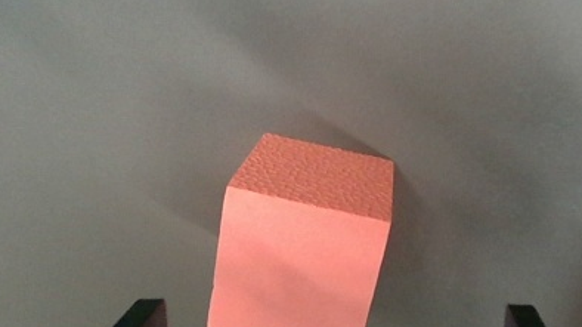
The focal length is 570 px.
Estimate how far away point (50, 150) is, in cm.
26.7
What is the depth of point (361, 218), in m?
0.21
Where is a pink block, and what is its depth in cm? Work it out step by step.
Location: (306, 206)
Endpoints: (220, 229), (379, 263)
Apparent size = sqrt((379 - 220)**2 + (263 - 229)**2) = 163 px
Actual size ~ 6.0 cm
Depth = focal length * actual size / apparent size = 570 * 6.0 / 163 = 21.0 cm
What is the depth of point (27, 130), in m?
0.27
